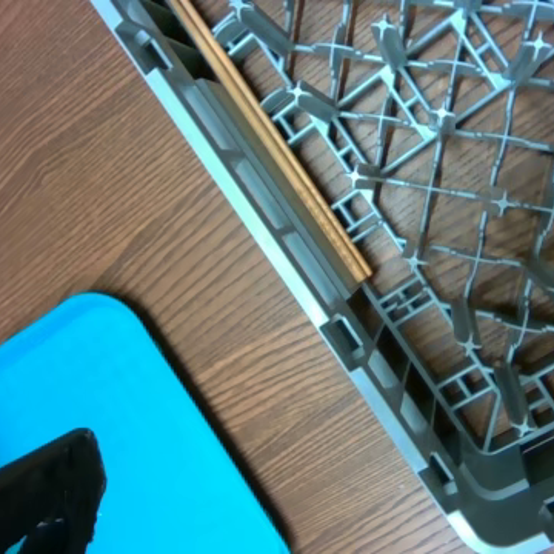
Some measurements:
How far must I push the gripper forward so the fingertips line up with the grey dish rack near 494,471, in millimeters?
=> 170
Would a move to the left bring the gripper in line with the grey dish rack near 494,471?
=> No
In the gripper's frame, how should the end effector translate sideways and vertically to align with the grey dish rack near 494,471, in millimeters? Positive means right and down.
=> [100, 179]
